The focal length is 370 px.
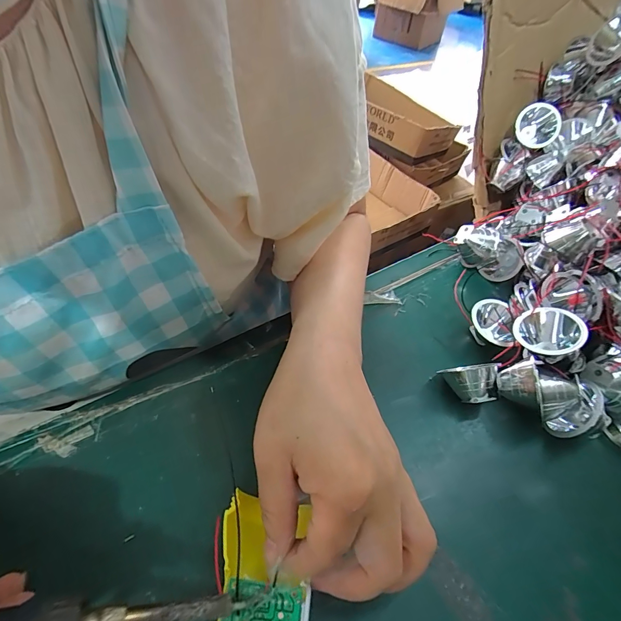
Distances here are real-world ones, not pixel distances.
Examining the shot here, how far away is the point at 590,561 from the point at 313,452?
191 millimetres

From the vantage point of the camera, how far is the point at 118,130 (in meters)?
0.149

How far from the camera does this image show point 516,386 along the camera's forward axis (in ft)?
0.854

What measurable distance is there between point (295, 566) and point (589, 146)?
43.4cm

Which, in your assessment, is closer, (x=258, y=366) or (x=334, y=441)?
(x=334, y=441)

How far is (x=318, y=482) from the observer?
14.9 centimetres

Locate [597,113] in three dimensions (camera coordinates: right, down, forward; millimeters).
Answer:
(302, -207, 386)

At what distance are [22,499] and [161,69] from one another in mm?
238

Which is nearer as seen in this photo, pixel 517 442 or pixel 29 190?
pixel 29 190

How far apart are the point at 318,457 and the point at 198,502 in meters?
0.111

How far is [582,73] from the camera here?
398 mm

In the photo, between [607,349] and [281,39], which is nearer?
[281,39]

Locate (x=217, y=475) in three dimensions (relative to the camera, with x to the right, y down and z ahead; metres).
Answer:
(-0.058, 0.103, 0.229)

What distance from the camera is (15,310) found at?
0.166 metres

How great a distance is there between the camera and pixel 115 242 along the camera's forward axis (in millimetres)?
175

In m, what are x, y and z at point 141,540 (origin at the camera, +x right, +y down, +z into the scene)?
(-0.094, 0.128, 0.204)

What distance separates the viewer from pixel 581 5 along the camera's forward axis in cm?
39.0

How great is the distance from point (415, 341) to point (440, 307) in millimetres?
50

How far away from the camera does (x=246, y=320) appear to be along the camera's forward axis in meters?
0.324

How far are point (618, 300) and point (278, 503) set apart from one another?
10.75 inches

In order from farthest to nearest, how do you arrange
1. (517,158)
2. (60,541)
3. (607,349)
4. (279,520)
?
(517,158) → (607,349) → (60,541) → (279,520)

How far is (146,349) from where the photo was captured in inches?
8.73

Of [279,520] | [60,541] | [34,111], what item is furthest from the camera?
[60,541]
